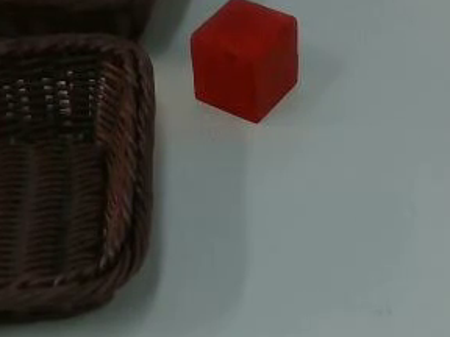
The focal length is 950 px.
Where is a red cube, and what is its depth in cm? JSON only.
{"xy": [246, 49], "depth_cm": 56.2}
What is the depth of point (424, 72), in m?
0.62
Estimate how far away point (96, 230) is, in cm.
52.0
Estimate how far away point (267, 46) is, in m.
0.56
